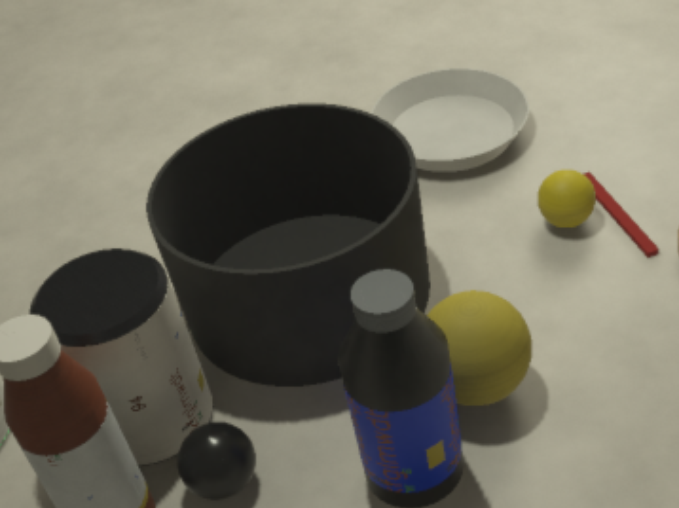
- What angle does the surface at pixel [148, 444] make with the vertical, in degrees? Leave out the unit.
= 0
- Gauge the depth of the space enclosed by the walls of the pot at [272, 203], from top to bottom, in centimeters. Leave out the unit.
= 9.3
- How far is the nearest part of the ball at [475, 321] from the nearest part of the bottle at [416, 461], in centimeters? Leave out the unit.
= 0.7
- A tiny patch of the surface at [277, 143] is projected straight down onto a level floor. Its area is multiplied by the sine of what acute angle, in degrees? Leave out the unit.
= 1
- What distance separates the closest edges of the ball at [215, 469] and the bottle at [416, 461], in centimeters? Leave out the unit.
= 5.8
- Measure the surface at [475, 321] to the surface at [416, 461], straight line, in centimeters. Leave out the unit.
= 8.6
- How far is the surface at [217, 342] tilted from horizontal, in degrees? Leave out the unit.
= 88
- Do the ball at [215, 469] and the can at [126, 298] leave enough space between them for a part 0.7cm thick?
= Yes
